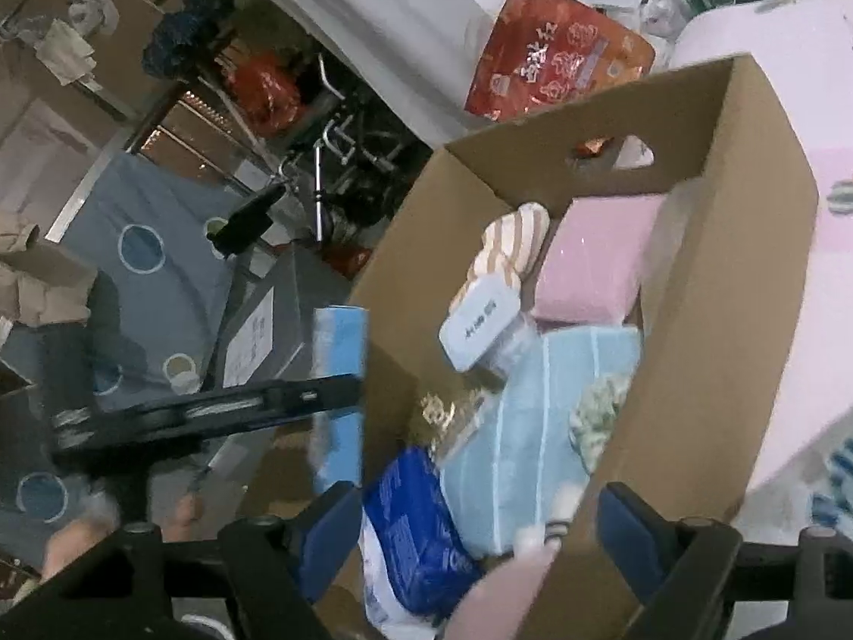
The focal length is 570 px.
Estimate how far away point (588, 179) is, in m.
0.44
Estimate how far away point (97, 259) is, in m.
2.12
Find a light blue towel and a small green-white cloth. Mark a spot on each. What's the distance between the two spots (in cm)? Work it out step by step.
Light blue towel: pixel (500, 481), depth: about 37.6 cm
Small green-white cloth: pixel (592, 420), depth: about 34.9 cm
Offset in the image plane: about 7.1 cm
Depth offset = 37.6 - 34.9 = 2.7 cm
Straight-line distance = sqrt(offset in the image plane^2 + depth offset^2) = sqrt(7.1^2 + 2.7^2) = 7.6 cm
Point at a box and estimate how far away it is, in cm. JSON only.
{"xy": [694, 420], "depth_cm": 25.5}
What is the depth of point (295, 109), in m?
2.05
